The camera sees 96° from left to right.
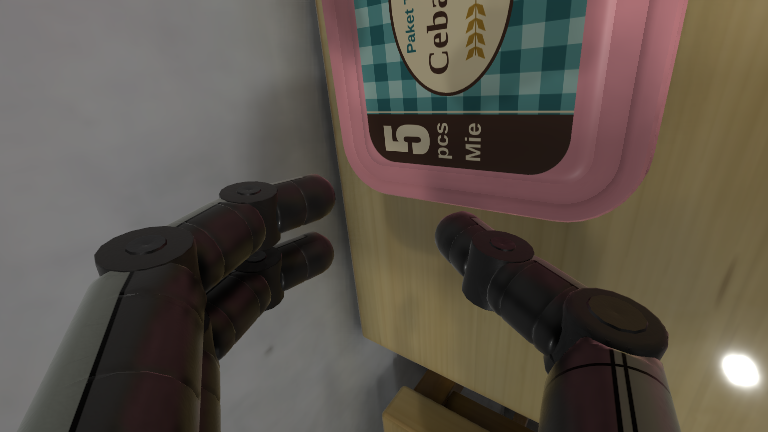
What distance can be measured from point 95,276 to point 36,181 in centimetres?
6.1

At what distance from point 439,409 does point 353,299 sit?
18.2 centimetres

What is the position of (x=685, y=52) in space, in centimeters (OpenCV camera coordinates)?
(14.7, -8.0, 17.0)

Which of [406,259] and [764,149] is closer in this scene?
[764,149]

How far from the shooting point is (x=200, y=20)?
228 mm

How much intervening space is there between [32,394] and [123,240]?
0.21 m

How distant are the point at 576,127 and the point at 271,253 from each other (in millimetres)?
123

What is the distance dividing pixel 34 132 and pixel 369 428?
20.54 inches

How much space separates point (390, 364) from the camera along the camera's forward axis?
0.54 metres

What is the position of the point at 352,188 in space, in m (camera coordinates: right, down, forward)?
(-0.031, -0.027, 0.343)

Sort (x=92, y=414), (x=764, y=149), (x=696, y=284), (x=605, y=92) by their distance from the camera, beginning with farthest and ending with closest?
(x=696, y=284)
(x=764, y=149)
(x=605, y=92)
(x=92, y=414)

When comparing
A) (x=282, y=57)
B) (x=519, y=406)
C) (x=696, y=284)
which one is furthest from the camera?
(x=519, y=406)

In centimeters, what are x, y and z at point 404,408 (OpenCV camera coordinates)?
(2.6, 24.8, 45.1)

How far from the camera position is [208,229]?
82 mm

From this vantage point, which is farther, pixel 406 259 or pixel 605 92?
pixel 406 259

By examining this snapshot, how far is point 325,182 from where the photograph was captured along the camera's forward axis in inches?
4.60

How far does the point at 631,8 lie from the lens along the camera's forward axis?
115mm

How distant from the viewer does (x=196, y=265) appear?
0.249 feet

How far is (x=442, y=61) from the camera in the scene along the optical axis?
0.16m

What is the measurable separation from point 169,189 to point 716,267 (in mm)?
335

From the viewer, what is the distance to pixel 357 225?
361mm

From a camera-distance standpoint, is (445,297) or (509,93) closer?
(509,93)

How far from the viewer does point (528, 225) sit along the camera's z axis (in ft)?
0.83
